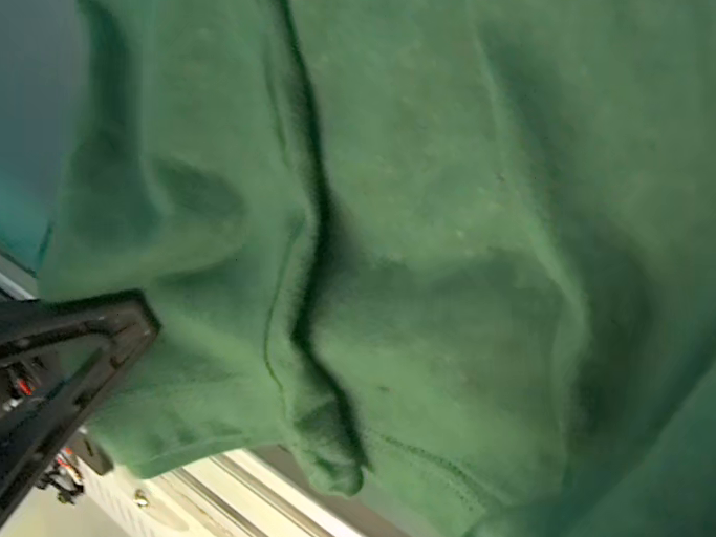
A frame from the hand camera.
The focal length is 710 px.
Query: Find the depth of the spot at (252, 216). Round it. Reply in plain English.
Result: The z-distance from the camera to the spot at (252, 216) is 8 inches.
Query: the spot at (421, 112) vs the spot at (199, 292), which is further away
Reply in plain English.
Result: Of the spot at (421, 112) and the spot at (199, 292), the camera is farther from the spot at (199, 292).
Query: distance the spot at (628, 91) and the spot at (252, 216)
Round it. Reply in plain English.
Result: The estimated distance from the spot at (252, 216) to the spot at (628, 91) is 5 inches.
Query: Is it the spot at (513, 288) or the spot at (356, 469) that's closer to the camera? Reply in plain English.
Result: From the camera's viewpoint, the closer of the spot at (513, 288) and the spot at (356, 469) is the spot at (513, 288).
